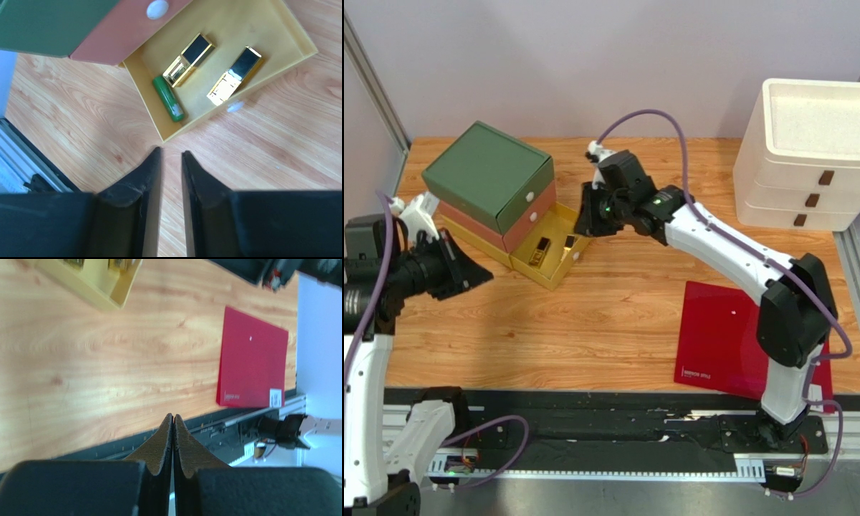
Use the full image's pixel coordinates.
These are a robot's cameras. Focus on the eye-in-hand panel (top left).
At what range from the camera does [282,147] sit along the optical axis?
0.903ft

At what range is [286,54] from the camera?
0.861ft

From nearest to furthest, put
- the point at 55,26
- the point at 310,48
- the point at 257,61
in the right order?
the point at 55,26
the point at 310,48
the point at 257,61

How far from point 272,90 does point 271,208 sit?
27.0 cm

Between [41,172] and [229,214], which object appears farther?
[41,172]

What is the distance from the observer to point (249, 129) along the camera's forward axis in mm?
292

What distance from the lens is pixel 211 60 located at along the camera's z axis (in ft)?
1.002

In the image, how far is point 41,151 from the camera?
0.504m

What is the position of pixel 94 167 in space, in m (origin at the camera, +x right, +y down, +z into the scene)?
(-0.144, 0.073, 0.431)

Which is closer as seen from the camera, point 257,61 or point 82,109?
point 257,61

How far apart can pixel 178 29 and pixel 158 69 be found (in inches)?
2.42

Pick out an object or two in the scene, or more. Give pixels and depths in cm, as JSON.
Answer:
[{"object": "tube", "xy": [189, 60], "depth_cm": 29.7}]

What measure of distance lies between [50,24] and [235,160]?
0.824 feet

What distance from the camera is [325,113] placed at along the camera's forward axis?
9.85 inches

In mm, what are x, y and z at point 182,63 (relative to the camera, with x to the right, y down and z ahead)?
(15, -87, 306)

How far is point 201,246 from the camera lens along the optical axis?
0.060 metres

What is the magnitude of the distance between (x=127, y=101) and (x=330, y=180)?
299mm

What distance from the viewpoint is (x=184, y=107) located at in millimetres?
331
